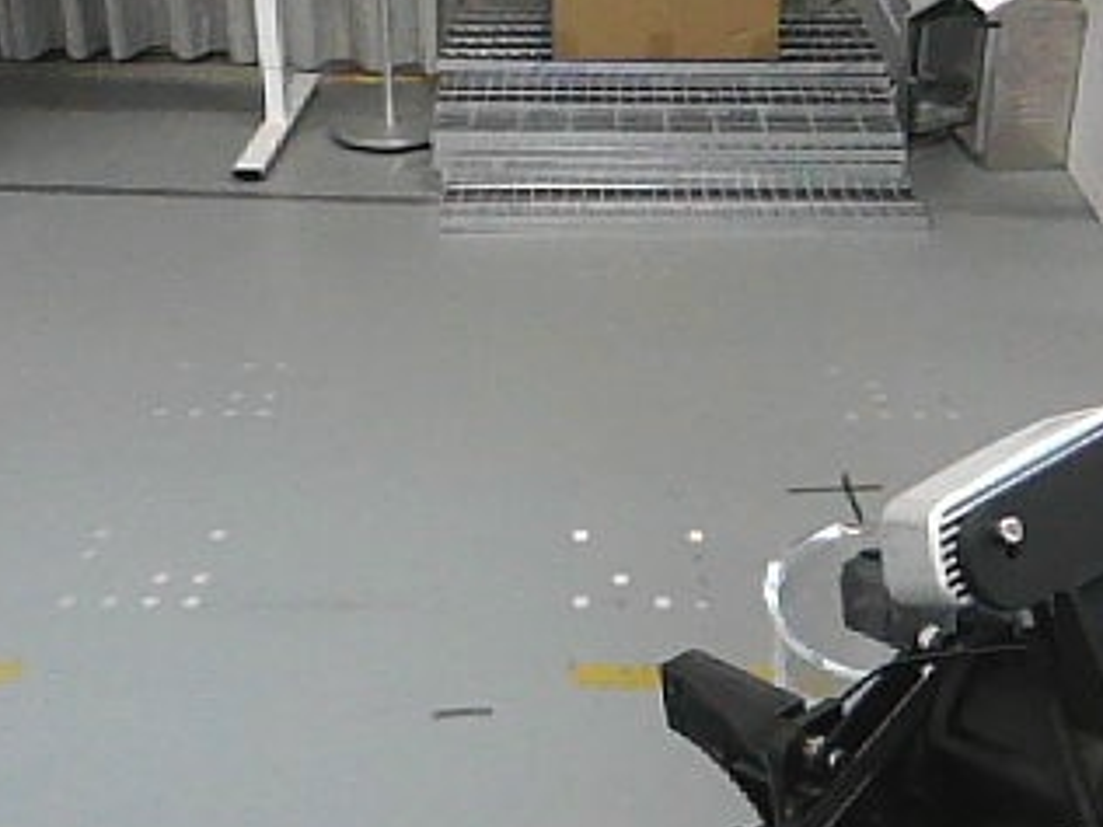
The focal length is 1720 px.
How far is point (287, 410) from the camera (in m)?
2.72
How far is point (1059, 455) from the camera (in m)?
0.39
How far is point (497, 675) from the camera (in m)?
2.09
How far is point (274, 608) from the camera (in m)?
2.24
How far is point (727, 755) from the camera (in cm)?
46.3
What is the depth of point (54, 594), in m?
2.30
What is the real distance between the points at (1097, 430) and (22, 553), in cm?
213.3
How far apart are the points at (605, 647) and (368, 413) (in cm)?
74.4
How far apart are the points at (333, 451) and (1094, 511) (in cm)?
235.1
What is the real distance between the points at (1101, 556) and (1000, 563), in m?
0.03
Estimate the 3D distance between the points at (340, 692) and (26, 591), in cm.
48.5
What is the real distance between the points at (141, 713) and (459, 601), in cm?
43.0
